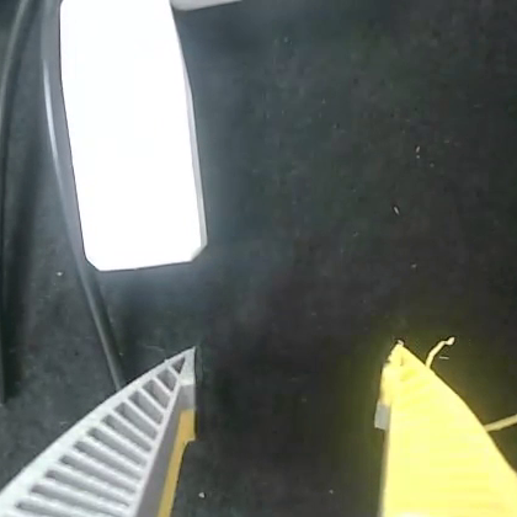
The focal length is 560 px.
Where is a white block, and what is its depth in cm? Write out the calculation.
Position in the image: (131, 137)
Edges: (69, 138), (194, 123)
Apparent size = sqrt((194 - 69)**2 + (138 - 123)**2) = 126 px
Actual size ~ 2.2 cm
Depth = focal length * actual size / apparent size = 560 * 2.2 / 126 = 9.8 cm
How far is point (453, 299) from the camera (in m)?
0.132
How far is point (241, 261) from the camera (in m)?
0.131
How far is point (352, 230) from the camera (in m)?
0.130
